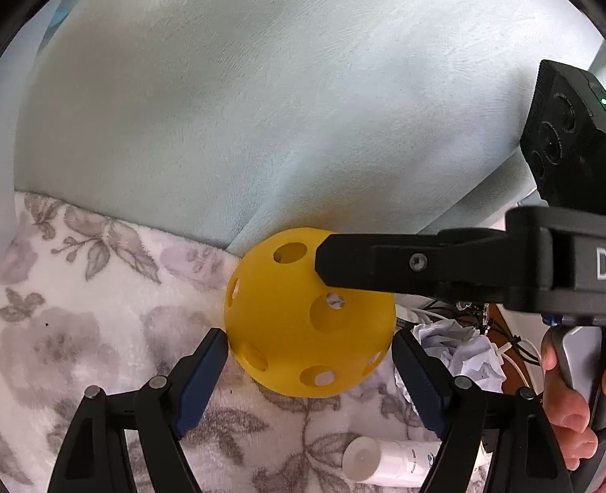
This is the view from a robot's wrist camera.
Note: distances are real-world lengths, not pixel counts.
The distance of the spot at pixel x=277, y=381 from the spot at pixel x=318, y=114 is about 11.5 centimetres.
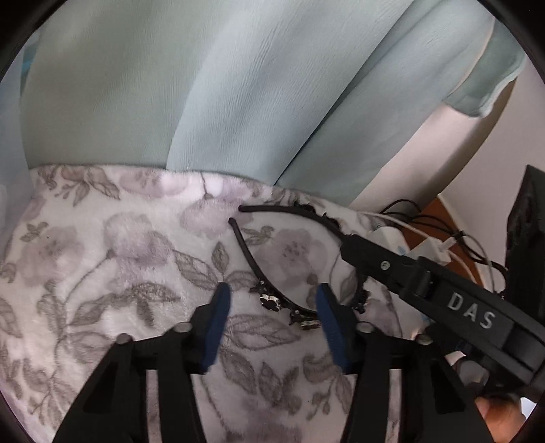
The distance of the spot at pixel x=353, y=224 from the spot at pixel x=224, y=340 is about 20.8 centimetres.
